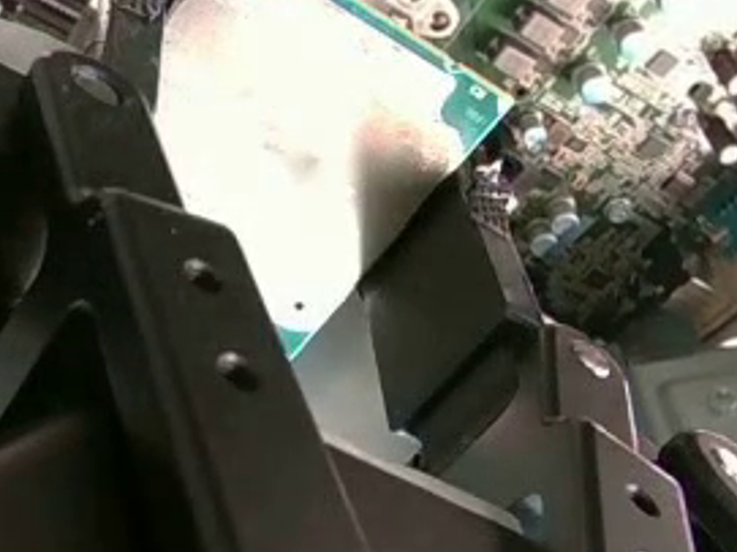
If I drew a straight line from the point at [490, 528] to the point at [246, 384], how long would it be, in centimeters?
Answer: about 3.1 cm
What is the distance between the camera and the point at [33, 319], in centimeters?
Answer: about 10.1 cm
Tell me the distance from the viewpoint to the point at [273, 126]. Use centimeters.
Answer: about 15.6 cm
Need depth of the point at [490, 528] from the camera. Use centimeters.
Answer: about 10.3 cm
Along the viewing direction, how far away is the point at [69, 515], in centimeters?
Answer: about 7.4 cm
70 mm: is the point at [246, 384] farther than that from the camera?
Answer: yes
